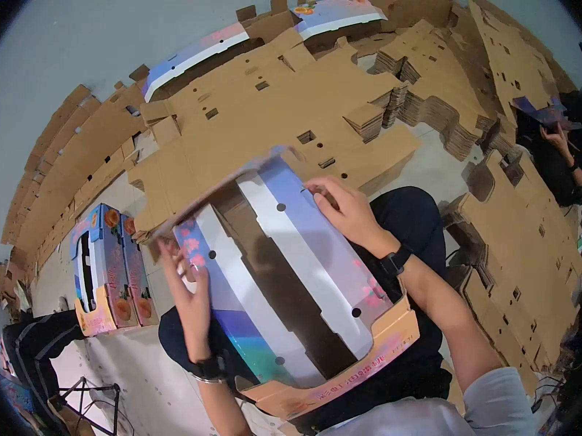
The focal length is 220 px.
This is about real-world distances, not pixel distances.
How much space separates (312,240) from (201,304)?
19.4cm

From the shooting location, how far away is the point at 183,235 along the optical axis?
370mm

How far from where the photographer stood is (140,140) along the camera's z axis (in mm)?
829

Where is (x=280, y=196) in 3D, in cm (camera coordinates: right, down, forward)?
(-1.8, -3.5, 36.1)

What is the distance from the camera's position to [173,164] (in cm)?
53.9

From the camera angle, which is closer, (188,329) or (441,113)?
(188,329)

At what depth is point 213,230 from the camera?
35.6 centimetres

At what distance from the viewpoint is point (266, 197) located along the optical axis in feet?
1.184

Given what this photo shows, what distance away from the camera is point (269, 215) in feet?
1.153

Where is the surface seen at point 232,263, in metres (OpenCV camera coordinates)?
(-0.091, 0.072, 0.336)

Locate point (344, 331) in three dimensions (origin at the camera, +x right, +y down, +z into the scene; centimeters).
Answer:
(7.7, 16.5, 28.6)

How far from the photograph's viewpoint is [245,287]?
0.322 meters

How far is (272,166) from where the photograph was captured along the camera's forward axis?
38.3cm

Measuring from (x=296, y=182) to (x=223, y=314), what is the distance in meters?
0.245

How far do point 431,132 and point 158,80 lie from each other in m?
1.000

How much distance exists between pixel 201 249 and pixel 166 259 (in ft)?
0.236

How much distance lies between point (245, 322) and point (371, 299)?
19.3 cm

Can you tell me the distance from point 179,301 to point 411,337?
35.0cm

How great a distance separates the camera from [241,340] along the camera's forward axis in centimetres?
30.3
